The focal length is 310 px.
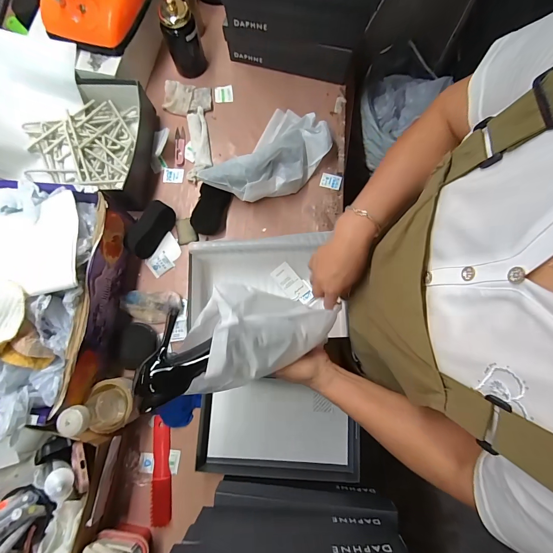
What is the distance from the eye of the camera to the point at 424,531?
114.8 centimetres

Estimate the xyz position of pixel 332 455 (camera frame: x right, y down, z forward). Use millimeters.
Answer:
(111, 355, 609)

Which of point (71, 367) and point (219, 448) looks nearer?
point (71, 367)

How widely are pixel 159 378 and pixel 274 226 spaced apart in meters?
0.415

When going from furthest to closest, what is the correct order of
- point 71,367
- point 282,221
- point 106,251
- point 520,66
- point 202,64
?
1. point 202,64
2. point 282,221
3. point 106,251
4. point 71,367
5. point 520,66

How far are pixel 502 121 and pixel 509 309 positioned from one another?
14.4 cm

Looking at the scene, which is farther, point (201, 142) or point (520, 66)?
point (201, 142)

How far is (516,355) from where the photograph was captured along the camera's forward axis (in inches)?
8.35

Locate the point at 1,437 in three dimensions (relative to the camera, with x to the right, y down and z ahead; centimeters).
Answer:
(-40.2, 23.5, 44.8)

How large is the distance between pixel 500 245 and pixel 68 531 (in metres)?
0.712

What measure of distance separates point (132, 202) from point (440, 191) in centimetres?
62.1

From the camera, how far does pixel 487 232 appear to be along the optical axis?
24.1cm

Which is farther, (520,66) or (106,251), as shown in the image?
(106,251)

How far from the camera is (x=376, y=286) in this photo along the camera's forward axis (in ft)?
1.317

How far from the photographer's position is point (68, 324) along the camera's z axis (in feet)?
1.724

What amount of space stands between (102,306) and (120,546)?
0.406m

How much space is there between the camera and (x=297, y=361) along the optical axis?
16.85 inches

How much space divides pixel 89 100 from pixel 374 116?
70.7cm

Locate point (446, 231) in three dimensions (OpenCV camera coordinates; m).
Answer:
(0.152, -0.040, 0.276)

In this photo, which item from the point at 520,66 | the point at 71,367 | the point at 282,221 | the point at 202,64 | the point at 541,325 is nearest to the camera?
the point at 541,325

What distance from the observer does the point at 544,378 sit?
19.6cm

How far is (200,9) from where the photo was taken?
790 mm

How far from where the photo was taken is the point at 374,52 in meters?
0.902
